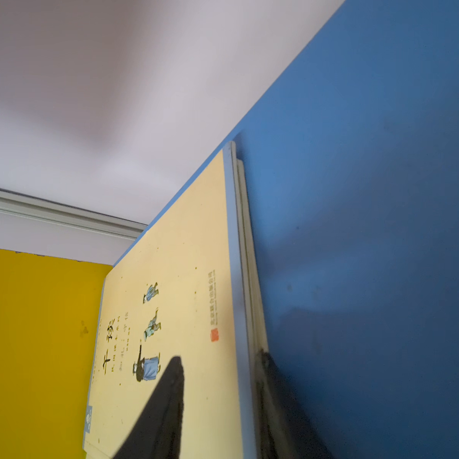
Looking down from my wrist, is the large cream book off to my left? (yes/no)
Yes.

How far away does the large cream book sit from the point where this was shot (millimetres)? A rough figure will do.
149 mm.

